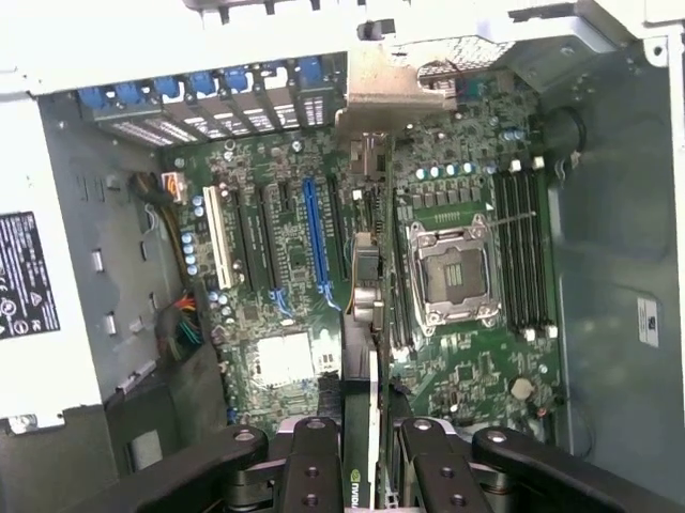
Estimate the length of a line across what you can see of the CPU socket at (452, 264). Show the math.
Real span ≈ 8.3 cm
Opposite edges: (448, 229), (459, 321)
Span in pixels = √((459 − 448)² + (321 − 229)²) = 93 px
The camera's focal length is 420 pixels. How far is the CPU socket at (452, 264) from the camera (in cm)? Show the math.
Depth = focal length × real span ÷ span in pixels = 420 × 8.3 ÷ 93 = 37.5 cm
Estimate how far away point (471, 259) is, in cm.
37.1
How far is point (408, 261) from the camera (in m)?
0.37
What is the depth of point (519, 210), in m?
0.37
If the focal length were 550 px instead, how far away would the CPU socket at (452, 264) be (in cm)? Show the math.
Depth = focal length × real span ÷ span in pixels = 550 × 8.3 ÷ 93 = 49.1 cm
